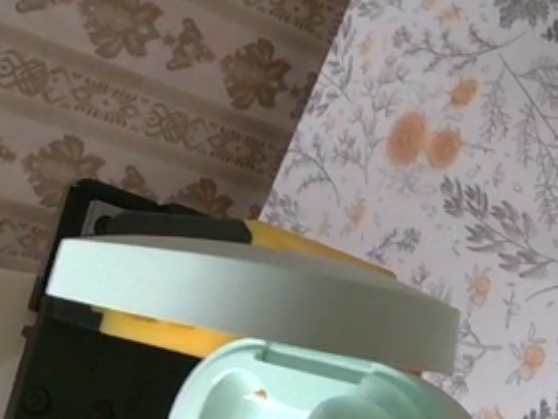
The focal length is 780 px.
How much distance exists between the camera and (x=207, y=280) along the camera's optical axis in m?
0.08

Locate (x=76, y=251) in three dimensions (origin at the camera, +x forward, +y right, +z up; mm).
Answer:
(99, -26, -5)

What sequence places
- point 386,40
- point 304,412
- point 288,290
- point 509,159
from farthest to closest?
point 386,40 > point 509,159 > point 304,412 > point 288,290

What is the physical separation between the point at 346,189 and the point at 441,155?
0.10 m

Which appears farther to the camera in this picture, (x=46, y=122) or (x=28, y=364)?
(x=46, y=122)

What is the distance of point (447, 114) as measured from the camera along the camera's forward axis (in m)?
0.53

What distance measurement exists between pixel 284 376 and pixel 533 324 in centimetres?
34.5

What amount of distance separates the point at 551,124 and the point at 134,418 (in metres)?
0.35

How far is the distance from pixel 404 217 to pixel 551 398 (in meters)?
0.17

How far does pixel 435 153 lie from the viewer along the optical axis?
53.0 centimetres

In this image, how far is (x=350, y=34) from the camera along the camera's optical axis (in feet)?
2.14

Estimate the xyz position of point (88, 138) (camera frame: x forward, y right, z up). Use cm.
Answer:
(68.6, -16.8, 6.2)

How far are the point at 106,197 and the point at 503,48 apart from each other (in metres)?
0.38

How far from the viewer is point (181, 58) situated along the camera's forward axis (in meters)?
0.70

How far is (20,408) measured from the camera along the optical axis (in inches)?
6.54

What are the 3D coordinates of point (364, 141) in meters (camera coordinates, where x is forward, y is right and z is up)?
(0.598, 0.065, 0.051)

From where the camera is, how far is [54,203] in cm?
69.2

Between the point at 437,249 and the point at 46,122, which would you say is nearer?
the point at 437,249

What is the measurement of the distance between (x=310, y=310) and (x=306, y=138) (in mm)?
593

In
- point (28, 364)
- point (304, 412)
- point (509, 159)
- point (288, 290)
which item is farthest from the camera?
point (509, 159)

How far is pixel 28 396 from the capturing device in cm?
16.7

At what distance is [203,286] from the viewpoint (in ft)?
0.27
